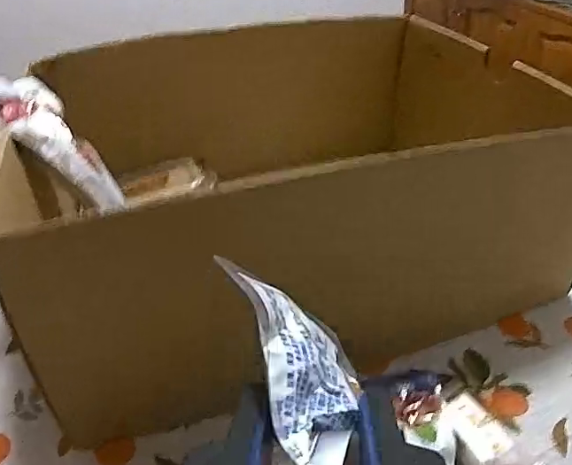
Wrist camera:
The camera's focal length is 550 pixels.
Where in the image do you see the cardboard box, and how far from the camera (in mm)?
=> (289, 249), 206 millimetres
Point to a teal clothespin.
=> I can't find the teal clothespin in this picture.
is the camera less than 250 millimetres away from pixel (288, 353)
=> yep
the depth at the white packet located at (59, 151)? Answer in mm. Reply in plain English.
=> Relative to the camera, the white packet located at (59, 151) sits at a depth of 269 millimetres.
Could you check if pixel (521, 439) is closer to the camera than 100 millimetres?
=> nope
